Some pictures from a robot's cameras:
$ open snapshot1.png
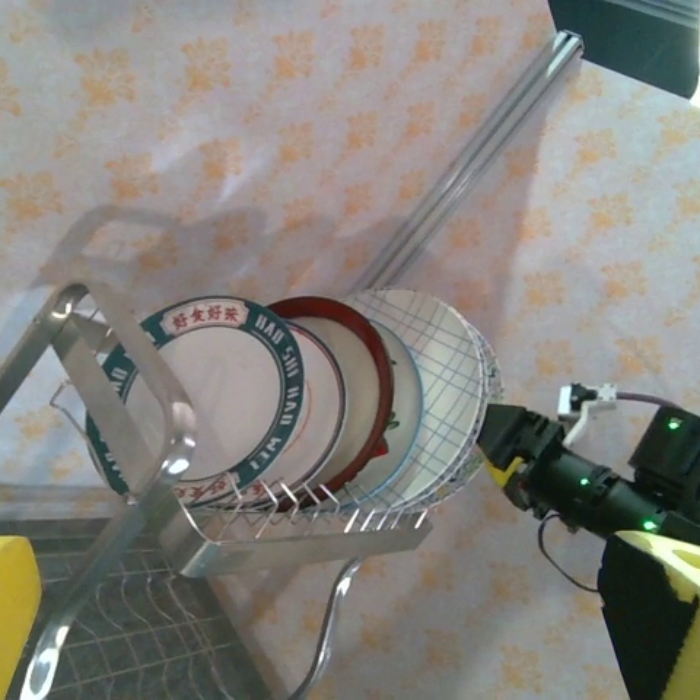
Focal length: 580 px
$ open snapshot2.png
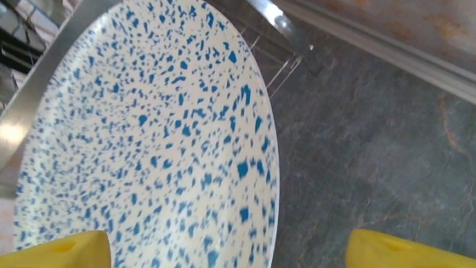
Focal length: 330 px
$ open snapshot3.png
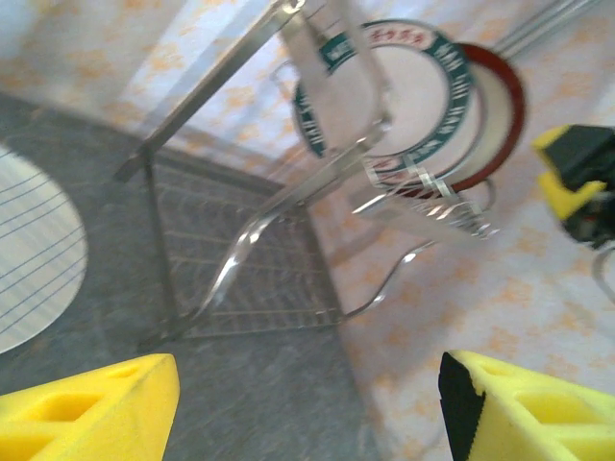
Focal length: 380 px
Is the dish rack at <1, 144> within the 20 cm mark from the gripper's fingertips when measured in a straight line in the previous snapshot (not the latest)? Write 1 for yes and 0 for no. 0
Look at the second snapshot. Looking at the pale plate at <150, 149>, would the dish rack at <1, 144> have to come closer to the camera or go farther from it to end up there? Closer.
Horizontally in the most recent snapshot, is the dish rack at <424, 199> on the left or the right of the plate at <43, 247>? Right.
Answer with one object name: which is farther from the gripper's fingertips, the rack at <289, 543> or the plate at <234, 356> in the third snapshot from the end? The plate.
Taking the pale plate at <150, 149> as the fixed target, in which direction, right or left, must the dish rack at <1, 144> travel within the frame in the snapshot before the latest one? Right.
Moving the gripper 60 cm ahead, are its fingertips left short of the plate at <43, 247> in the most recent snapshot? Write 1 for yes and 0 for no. 0
